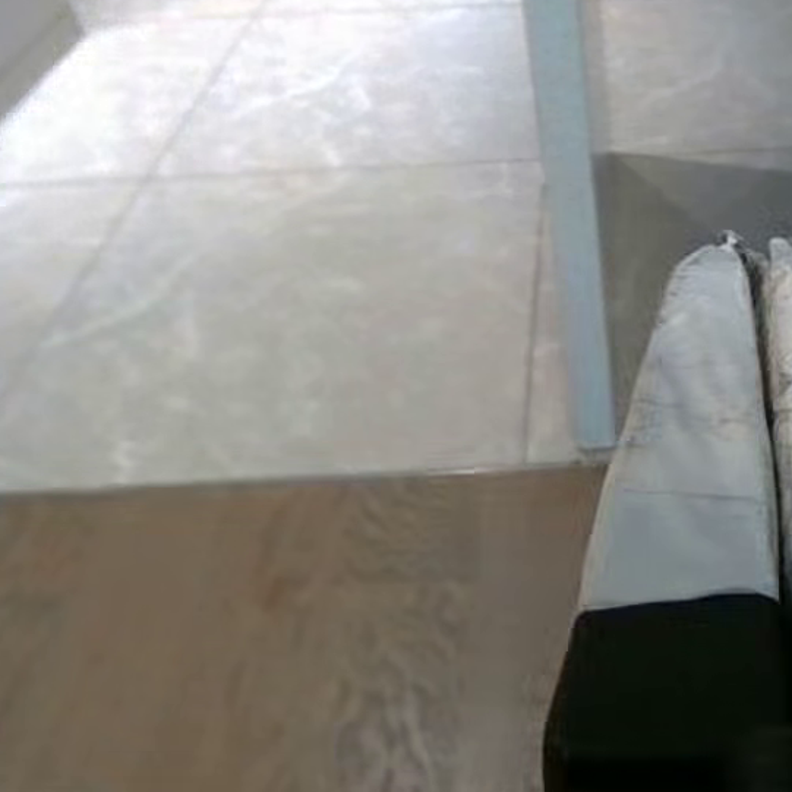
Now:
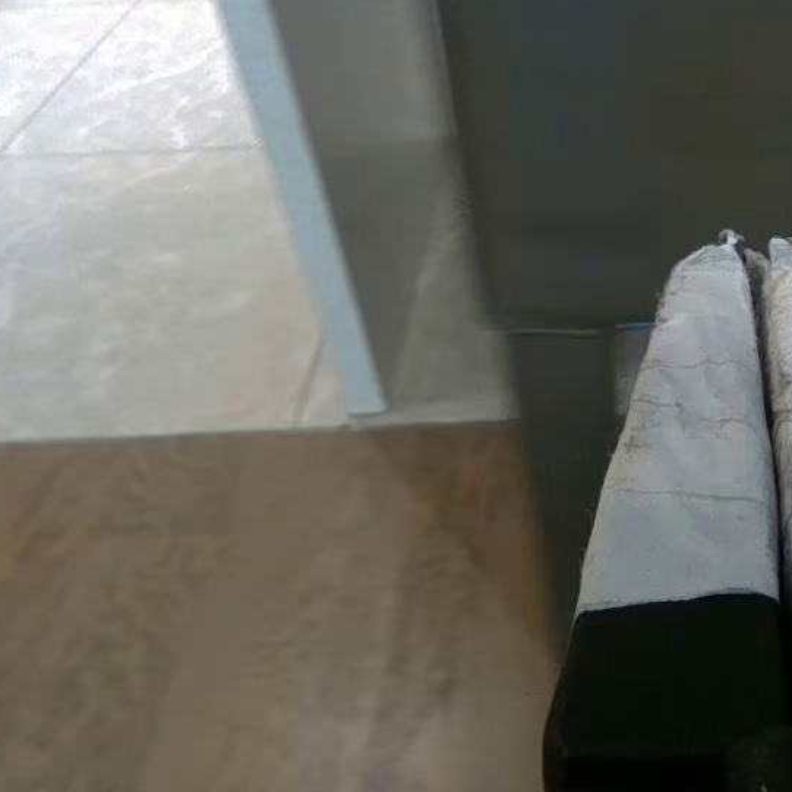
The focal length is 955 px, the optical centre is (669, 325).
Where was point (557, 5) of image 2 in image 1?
out of view
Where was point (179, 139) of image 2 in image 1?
[331, 158]
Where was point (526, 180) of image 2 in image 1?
out of view
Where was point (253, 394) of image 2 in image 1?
[472, 428]
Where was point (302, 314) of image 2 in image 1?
[502, 341]
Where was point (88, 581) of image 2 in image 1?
[344, 631]
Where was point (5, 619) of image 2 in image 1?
[265, 673]
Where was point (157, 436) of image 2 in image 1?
[382, 474]
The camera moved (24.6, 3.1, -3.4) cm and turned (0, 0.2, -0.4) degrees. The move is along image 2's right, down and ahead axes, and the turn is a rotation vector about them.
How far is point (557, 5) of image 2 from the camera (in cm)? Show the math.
Match in image 1: out of view, so can't triangulate
Depth ≈ 27.0 cm
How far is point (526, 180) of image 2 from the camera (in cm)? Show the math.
Match in image 1: out of view, so can't triangulate
Depth ≈ 30.9 cm
